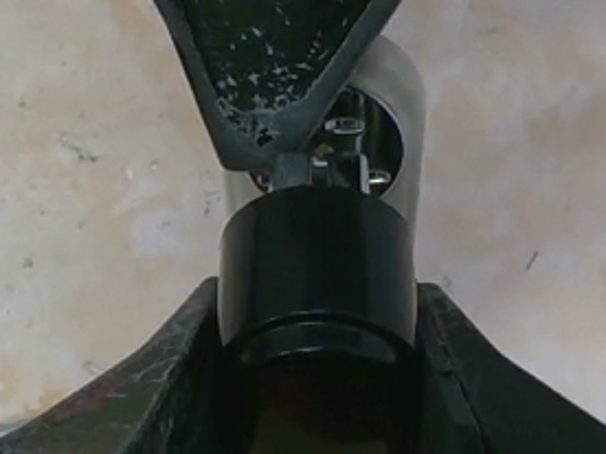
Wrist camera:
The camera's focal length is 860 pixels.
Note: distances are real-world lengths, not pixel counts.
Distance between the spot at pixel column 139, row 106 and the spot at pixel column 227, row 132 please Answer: 119 mm
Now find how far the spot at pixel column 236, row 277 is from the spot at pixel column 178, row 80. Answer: 148 mm
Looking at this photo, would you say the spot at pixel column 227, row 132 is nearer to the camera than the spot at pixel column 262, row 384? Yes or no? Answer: No
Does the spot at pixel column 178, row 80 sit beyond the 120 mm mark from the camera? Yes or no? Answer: Yes
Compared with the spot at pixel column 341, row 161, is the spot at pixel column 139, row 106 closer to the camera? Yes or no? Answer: No
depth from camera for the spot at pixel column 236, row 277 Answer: 115 mm
